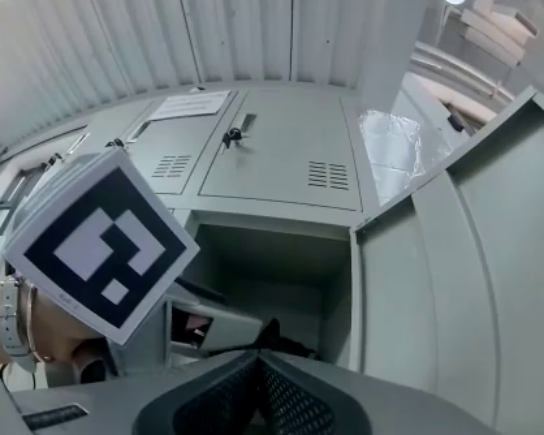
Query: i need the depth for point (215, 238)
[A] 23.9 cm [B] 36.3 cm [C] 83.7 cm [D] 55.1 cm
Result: B
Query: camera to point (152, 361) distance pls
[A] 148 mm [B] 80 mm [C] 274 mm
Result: B
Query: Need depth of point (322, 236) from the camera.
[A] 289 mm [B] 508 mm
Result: A
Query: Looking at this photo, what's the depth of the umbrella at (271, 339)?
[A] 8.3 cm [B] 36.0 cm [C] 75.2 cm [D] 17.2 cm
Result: B
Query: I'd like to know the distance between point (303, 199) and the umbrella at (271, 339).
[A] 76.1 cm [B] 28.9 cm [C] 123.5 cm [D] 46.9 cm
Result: B
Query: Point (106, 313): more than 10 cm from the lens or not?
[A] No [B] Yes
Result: A
